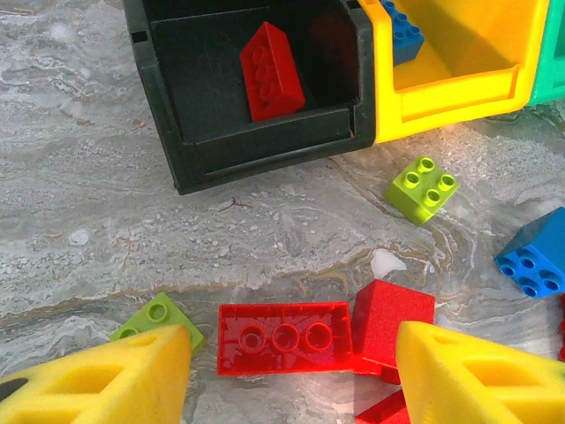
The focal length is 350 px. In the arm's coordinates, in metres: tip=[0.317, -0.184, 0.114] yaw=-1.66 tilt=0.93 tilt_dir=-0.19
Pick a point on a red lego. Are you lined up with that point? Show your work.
Red lego: pixel (271, 71)
Going straight down, the gripper lands at: (271, 364)
Error right in the picture ≈ -0.005 m
Error up in the picture ≈ 0.172 m
Picture right, in the arm's axes = (cos(yaw), sin(yaw)) = (cos(-1.66), sin(-1.66)) = (-0.089, -0.996)
Picture up, in the arm's axes = (-sin(yaw), cos(yaw)) = (0.996, -0.089)
Move = error right * picture right + error up * picture up = -0.005 * (-0.089, -0.996) + 0.172 * (0.996, -0.089) = (0.172, -0.010) m
New position = tip + move = (0.317, -0.184) + (0.172, -0.010) = (0.489, -0.194) m
Length of the move = sqrt(0.172^2 + (-0.010)^2) = 0.172 m
Lined up (within 0.02 m)? 0.172 >= 0.02, so no
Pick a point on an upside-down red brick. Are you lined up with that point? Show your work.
Upside-down red brick: pixel (282, 337)
Going straight down, the gripper lands at: (271, 364)
Error right in the picture ≈ 0.005 m
Error up in the picture ≈ 0.012 m
Picture right, in the arm's axes = (cos(yaw), sin(yaw)) = (cos(-1.66), sin(-1.66)) = (-0.089, -0.996)
Picture up, in the arm's axes = (-sin(yaw), cos(yaw)) = (0.996, -0.089)
Move = error right * picture right + error up * picture up = 0.005 * (-0.089, -0.996) + 0.012 * (0.996, -0.089) = (0.012, -0.006) m
New position = tip + move = (0.317, -0.184) + (0.012, -0.006) = (0.329, -0.190) m
Length of the move = sqrt(0.012^2 + (-0.006)^2) = 0.013 m
Lined up (within 0.02 m)? 0.013 < 0.02, so yes
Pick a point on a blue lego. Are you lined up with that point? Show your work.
Blue lego: pixel (402, 31)
Going straight down, the gripper lands at: (271, 364)
Error right in the picture ≈ 0.096 m
Error up in the picture ≈ 0.238 m
Picture right, in the arm's axes = (cos(yaw), sin(yaw)) = (cos(-1.66), sin(-1.66)) = (-0.089, -0.996)
Picture up, in the arm's axes = (-sin(yaw), cos(yaw)) = (0.996, -0.089)
Move = error right * picture right + error up * picture up = 0.096 * (-0.089, -0.996) + 0.238 * (0.996, -0.089) = (0.229, -0.117) m
New position = tip + move = (0.317, -0.184) + (0.229, -0.117) = (0.546, -0.301) m
Length of the move = sqrt(0.229^2 + (-0.117)^2) = 0.257 m
Lined up (within 0.02 m)? 0.257 >= 0.02, so no
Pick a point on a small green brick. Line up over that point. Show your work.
Small green brick: pixel (422, 188)
Going straight down, the gripper lands at: (271, 364)
Error right in the picture ≈ 0.090 m
Error up in the picture ≈ 0.099 m
Picture right, in the arm's axes = (cos(yaw), sin(yaw)) = (cos(-1.66), sin(-1.66)) = (-0.089, -0.996)
Picture up, in the arm's axes = (-sin(yaw), cos(yaw)) = (0.996, -0.089)
Move = error right * picture right + error up * picture up = 0.090 * (-0.089, -0.996) + 0.099 * (0.996, -0.089) = (0.091, -0.098) m
New position = tip + move = (0.317, -0.184) + (0.091, -0.098) = (0.408, -0.282) m
Length of the move = sqrt(0.091^2 + (-0.098)^2) = 0.134 m
Lined up before moving (within 0.02 m)? 0.134 >= 0.02, so no
